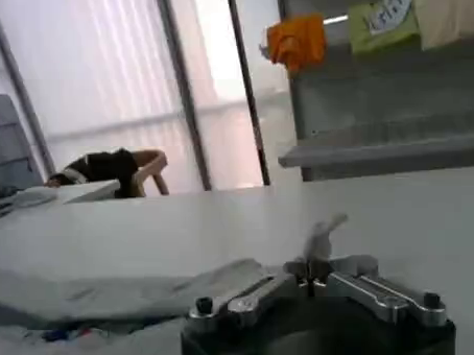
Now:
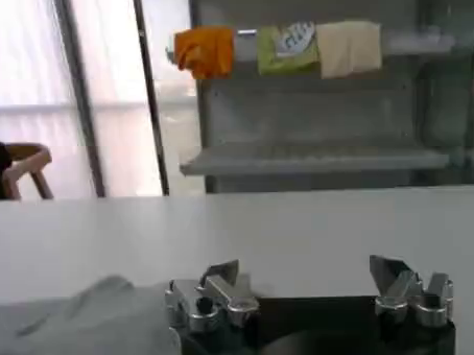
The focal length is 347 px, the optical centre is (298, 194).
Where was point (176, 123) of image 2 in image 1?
[272, 119]
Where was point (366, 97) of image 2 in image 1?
[473, 67]
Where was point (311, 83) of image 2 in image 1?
[408, 59]
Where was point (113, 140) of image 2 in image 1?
[216, 140]
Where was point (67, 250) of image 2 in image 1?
[189, 240]
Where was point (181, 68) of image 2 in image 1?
[274, 62]
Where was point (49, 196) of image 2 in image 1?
[166, 193]
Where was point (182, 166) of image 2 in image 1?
[280, 159]
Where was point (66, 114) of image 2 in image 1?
[175, 121]
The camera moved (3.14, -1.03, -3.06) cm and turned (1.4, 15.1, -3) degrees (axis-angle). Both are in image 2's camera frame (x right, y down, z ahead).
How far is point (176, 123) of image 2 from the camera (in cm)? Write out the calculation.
In image 1: (272, 119)
Lens distortion: small
Without the rotation = (272, 119) rotated by (-1.4, -15.1, 3) degrees = (180, 120)
Parallax in x = 180 - 176 = 4 px, too small to triangulate
Depth by eye: about 170.3 cm
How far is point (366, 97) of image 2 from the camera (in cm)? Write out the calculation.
In image 1: (473, 67)
Lens distortion: small
Without the rotation = (473, 67) rotated by (-1.4, -15.1, 3) degrees = (374, 94)
Parallax in x = 374 - 366 = 8 px, too small to triangulate
Depth by eye: about 144.9 cm
